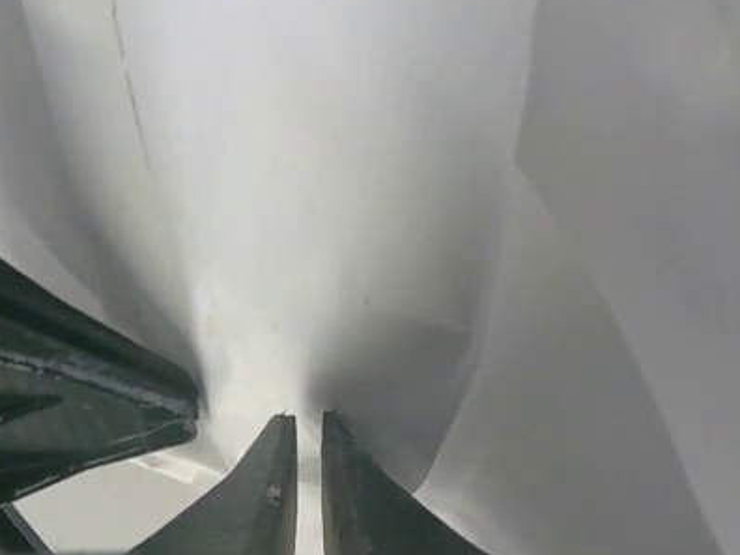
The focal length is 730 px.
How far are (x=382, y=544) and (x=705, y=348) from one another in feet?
0.19

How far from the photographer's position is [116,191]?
17.3 centimetres

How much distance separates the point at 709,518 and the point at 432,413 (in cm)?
4.8

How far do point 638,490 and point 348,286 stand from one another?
0.06 meters

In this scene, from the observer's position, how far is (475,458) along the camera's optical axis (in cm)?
13.5

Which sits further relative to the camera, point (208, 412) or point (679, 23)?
point (208, 412)

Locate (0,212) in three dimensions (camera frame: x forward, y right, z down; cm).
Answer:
(21.1, -11.0, -2.0)

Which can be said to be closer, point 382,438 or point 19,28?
point 382,438

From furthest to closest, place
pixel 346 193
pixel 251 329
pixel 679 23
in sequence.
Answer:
1. pixel 251 329
2. pixel 346 193
3. pixel 679 23

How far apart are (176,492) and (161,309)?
6.0 cm

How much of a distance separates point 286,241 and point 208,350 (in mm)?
43

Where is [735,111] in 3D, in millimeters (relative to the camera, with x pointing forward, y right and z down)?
(98, 46, -21)

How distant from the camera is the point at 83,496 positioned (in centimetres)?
24.3

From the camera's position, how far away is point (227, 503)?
0.303ft

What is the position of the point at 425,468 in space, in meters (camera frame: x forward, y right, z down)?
(0.142, 0.011, 0.038)

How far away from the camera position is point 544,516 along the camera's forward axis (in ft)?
0.43

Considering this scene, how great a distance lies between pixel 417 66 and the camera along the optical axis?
11.6cm

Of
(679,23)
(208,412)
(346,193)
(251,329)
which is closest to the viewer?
(679,23)

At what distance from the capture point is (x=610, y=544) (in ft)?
0.41

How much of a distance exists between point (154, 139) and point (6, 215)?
0.08 meters

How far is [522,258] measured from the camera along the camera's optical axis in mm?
118

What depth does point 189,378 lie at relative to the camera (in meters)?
0.18

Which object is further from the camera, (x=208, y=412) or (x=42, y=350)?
(x=208, y=412)
